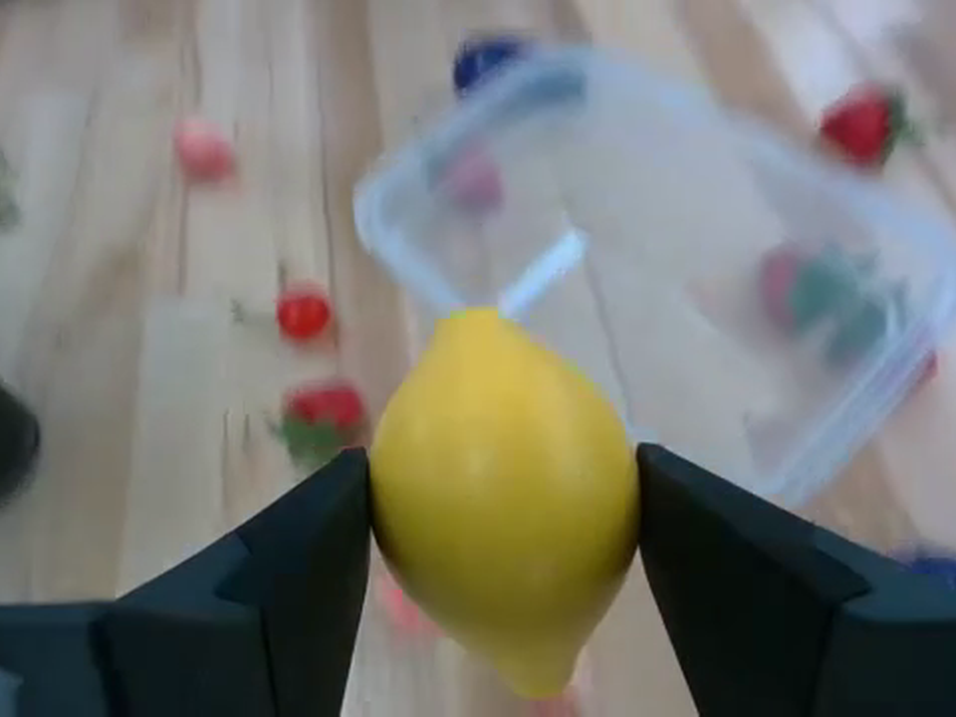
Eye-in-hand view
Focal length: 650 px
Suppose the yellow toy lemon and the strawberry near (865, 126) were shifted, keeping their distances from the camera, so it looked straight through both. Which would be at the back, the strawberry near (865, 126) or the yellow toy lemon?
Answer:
the strawberry
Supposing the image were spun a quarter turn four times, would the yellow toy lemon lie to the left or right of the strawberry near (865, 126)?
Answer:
left
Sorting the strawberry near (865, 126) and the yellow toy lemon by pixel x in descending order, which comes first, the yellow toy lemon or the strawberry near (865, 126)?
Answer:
the strawberry
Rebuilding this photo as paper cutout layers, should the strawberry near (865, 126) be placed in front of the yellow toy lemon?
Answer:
no
